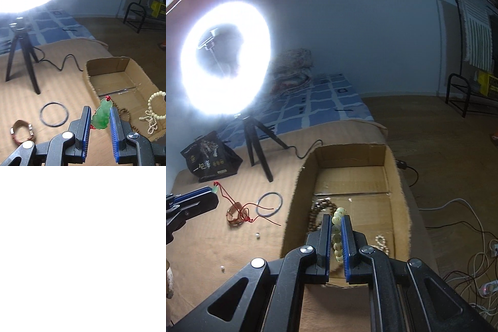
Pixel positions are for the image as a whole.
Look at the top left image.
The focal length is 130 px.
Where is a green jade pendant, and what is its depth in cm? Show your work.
Pixel: (102, 116)
Endpoints: (98, 129), (105, 96)
Size in the image = sqrt((105 - 98)^2 + (129 - 96)^2) = 34 px
Real size: about 3.3 cm
Distance = focal length * real size / size in the image = 130 * 3.3 / 34 = 12.6 cm
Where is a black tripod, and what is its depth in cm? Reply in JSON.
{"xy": [27, 58], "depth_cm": 28.7}
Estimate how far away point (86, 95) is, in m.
0.362
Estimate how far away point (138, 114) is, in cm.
34.4
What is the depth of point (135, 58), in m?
1.210
